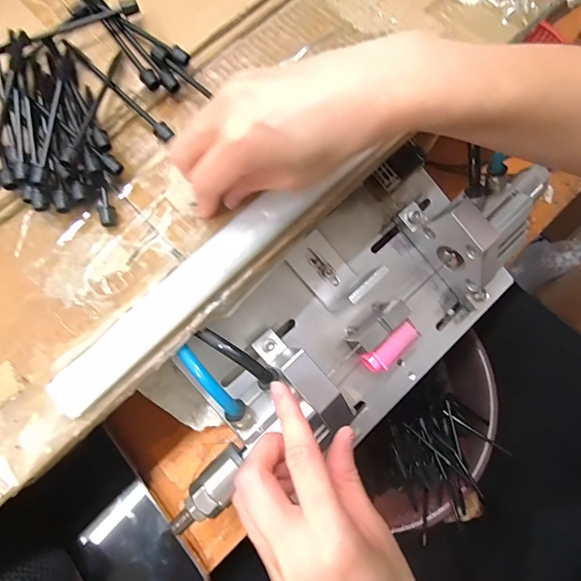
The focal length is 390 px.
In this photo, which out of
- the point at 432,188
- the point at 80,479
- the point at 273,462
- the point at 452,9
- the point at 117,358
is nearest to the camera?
the point at 273,462

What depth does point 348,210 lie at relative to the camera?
0.340 meters

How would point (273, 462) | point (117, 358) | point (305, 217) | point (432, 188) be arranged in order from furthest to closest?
point (432, 188), point (305, 217), point (117, 358), point (273, 462)

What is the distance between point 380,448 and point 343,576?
1.177ft

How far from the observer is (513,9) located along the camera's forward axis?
29.5cm

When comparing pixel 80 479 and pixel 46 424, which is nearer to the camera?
pixel 46 424

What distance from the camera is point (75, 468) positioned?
1.677ft

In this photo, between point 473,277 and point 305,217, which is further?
point 473,277

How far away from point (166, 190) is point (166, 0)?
5.93 inches

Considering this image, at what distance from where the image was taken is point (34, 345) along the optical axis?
23.4 centimetres

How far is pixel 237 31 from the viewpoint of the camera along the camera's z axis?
0.953 feet

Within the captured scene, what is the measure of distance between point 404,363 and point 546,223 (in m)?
0.214

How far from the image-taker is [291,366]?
0.247 m

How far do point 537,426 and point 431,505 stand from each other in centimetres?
15.9

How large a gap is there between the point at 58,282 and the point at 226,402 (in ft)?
0.429

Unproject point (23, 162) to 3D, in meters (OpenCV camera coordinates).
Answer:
(-0.167, -0.080, 0.244)

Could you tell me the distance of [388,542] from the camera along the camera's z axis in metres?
0.195

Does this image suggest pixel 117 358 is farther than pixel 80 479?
No

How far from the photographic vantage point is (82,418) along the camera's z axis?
219 millimetres

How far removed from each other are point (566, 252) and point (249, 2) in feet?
2.244

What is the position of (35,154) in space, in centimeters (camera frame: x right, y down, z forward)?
(-16.1, -8.6, 24.7)

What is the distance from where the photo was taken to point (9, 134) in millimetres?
251

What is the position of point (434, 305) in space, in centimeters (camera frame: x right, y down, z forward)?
(12.8, 1.4, 34.6)
